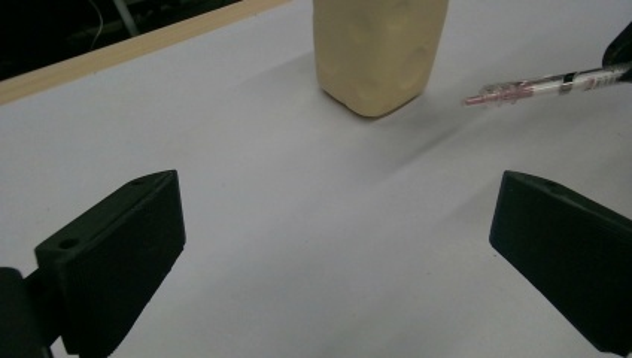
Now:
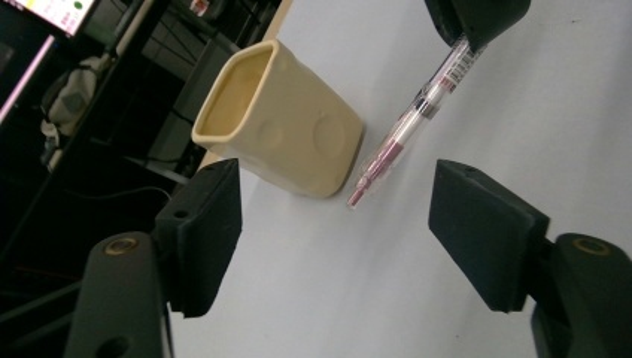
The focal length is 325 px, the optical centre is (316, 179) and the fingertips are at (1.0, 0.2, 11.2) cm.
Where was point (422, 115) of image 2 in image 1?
[560, 88]
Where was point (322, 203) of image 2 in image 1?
[354, 122]
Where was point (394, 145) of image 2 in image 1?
[529, 88]
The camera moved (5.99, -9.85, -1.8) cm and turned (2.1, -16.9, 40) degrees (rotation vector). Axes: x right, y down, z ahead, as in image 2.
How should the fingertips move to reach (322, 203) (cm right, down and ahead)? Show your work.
In image 1: (354, 122)
Lens distortion: small
With the camera's turn undone = (354, 122) rotated by (-2.1, 16.9, -40) degrees = (403, 85)
Parallax in y = 85 - 203 = -118 px
Pixels from centre = 85 - 179 = -94 px
Depth = (focal length * move down - pixels from centre * move ahead) / parallax = (325 * (-9.85) - (-94) * (-1.8)) / (-118) = (-3201.25 - 169.2) / (-118) = -3370.45 / (-118) = 28.6 cm
Right of the camera = (x - centre x) * depth / focal length = (322 - 316) * 28.6 / 325 = 0.5 cm
Down from the camera = (y - centre y) * depth / focal length = (203 - 179) * 28.6 / 325 = 2.1 cm
Offset = (right, down, depth) - fingertips = (0.5, 2.1, 28.6) - (1.0, 0.2, 11.2) = (-0.5, 1.9, 17.4) cm
Is that point where the fingertips would close? no
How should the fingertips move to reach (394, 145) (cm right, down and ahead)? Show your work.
In image 1: (529, 88)
Lens distortion: small
With the camera's turn undone = (529, 88) rotated by (-2.1, 16.9, -40) degrees = (544, -95)
Parallax in y = -95 - 145 = -240 px
Pixels from centre = -95 - 179 = -274 px
Depth = (focal length * move down - pixels from centre * move ahead) / parallax = (325 * (-9.85) - (-274) * (-1.8)) / (-240) = (-3201.25 - 493.2) / (-240) = -3694.45 / (-240) = 15.4 cm
Right of the camera = (x - centre x) * depth / focal length = (394 - 316) * 15.4 / 325 = 3.7 cm
Down from the camera = (y - centre y) * depth / focal length = (145 - 179) * 15.4 / 325 = -1.6 cm
Offset = (right, down, depth) - fingertips = (3.7, -1.6, 15.4) - (1.0, 0.2, 11.2) = (2.7, -1.8, 4.2) cm
Is that point where the fingertips would close? no
